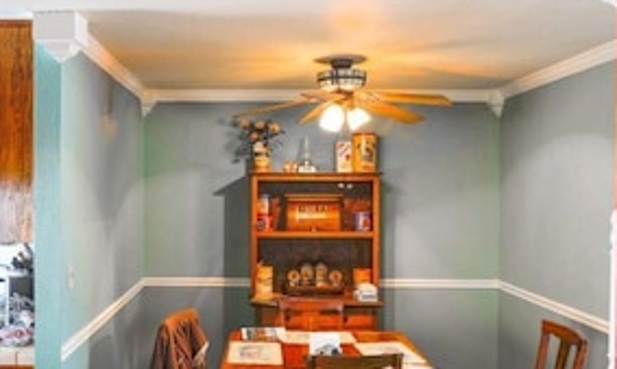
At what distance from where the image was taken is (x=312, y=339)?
12.6 feet

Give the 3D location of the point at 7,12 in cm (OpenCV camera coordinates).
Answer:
(-133, -76, 269)

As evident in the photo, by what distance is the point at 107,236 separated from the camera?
3760mm

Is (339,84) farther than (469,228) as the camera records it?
No

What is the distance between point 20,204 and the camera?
3.00 meters

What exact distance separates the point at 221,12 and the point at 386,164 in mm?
2795

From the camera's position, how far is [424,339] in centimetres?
530

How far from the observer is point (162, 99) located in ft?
16.5

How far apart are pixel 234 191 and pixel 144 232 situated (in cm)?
78

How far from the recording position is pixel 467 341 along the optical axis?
531 centimetres

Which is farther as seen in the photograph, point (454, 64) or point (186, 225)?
point (186, 225)

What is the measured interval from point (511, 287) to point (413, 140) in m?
1.29

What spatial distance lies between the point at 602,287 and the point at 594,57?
1242 mm

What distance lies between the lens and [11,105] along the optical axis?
297 centimetres

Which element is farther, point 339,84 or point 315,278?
point 315,278

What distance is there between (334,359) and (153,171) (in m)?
2.80

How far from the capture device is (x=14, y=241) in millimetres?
3045

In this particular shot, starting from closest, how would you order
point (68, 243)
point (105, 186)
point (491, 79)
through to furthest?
point (68, 243) → point (105, 186) → point (491, 79)

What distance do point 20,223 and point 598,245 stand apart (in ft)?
9.95

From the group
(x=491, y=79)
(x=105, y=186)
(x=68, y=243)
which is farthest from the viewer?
(x=491, y=79)

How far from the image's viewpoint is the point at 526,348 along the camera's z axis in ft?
15.7

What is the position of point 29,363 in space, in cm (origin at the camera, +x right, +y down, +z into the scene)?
(-123, 78, 279)

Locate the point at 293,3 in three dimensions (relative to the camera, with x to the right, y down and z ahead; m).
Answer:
(-0.07, -0.72, 2.54)
